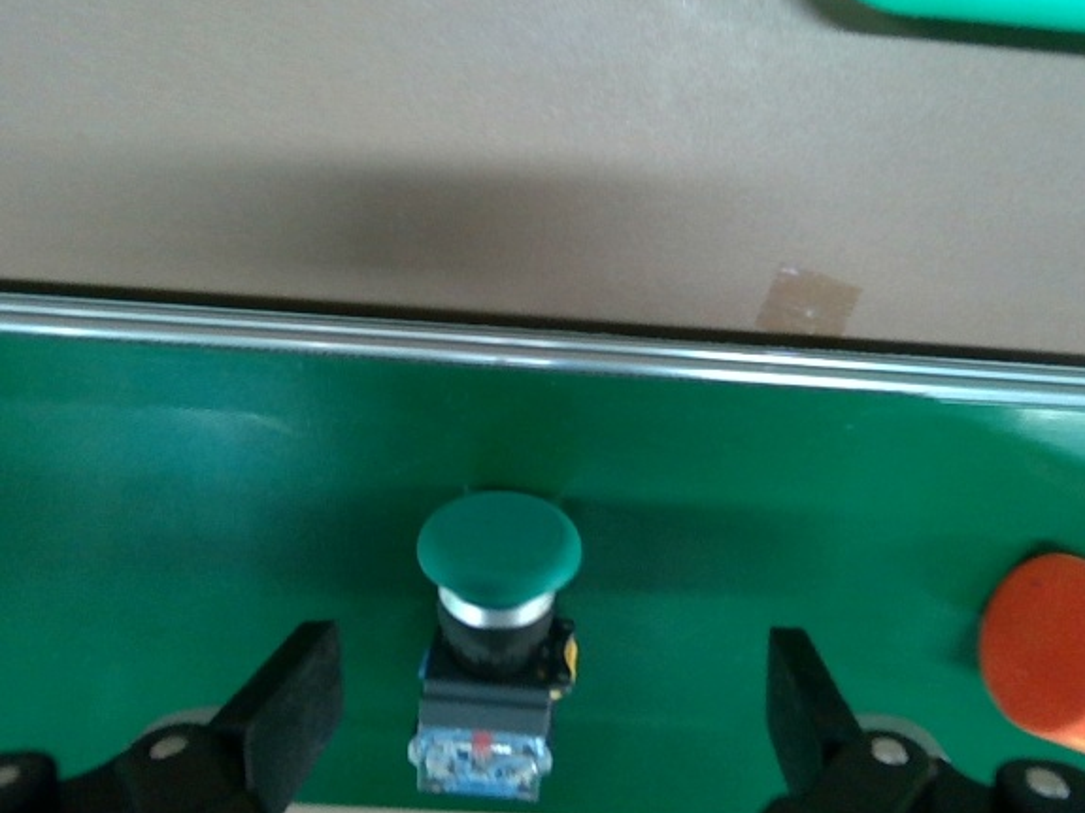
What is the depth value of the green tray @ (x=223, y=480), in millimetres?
182mm
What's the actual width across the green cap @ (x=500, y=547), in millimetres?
38mm
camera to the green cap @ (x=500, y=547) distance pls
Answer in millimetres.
170mm
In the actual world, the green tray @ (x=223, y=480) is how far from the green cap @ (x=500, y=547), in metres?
0.074m
